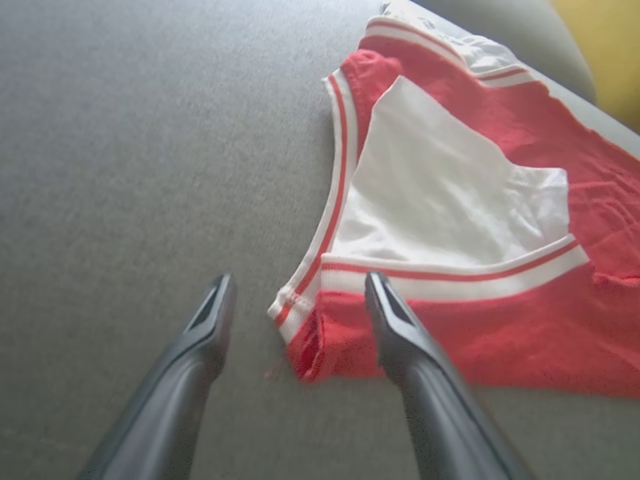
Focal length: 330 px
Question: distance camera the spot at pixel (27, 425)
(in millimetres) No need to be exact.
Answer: 98 mm

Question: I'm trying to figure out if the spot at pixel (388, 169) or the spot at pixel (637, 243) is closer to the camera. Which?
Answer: the spot at pixel (388, 169)

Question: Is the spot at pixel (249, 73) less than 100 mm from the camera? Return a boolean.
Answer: false

